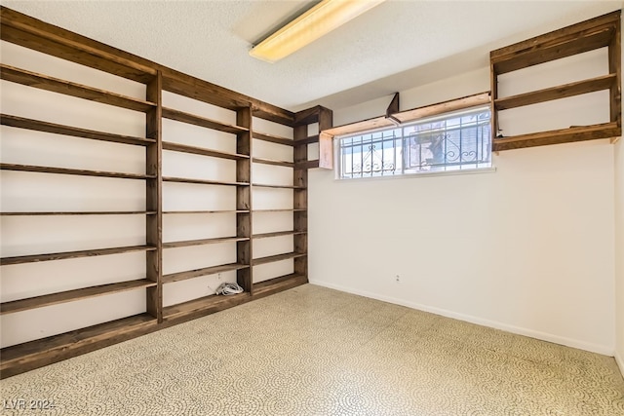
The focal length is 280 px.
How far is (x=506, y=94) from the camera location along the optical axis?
2639mm

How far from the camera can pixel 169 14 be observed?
201 centimetres

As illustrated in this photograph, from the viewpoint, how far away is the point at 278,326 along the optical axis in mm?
2760

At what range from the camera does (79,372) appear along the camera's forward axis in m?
1.99

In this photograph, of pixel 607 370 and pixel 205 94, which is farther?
pixel 205 94

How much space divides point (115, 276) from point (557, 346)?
392 cm

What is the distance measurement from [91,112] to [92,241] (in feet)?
3.73

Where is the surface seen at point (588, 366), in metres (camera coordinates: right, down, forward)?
(2.00, 1.15, 2.05)

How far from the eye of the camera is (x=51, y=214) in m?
2.13

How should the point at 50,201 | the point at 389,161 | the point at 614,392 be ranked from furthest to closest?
the point at 389,161 > the point at 50,201 > the point at 614,392

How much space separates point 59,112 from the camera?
7.72 ft

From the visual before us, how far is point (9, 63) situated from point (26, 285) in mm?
1696

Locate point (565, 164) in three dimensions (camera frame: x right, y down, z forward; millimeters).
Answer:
(2128, -368, 2385)

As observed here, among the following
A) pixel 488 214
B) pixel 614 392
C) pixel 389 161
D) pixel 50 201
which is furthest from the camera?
pixel 389 161

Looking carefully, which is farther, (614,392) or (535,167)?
(535,167)

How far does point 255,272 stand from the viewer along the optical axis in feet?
12.9

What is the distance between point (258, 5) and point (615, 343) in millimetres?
3613

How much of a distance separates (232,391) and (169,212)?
173 centimetres

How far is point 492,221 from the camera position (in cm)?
273

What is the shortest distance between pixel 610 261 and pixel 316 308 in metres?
2.61

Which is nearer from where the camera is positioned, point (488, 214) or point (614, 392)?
point (614, 392)

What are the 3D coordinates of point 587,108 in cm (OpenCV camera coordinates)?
(222, -80, 229)

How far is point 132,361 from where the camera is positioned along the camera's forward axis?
2135 millimetres
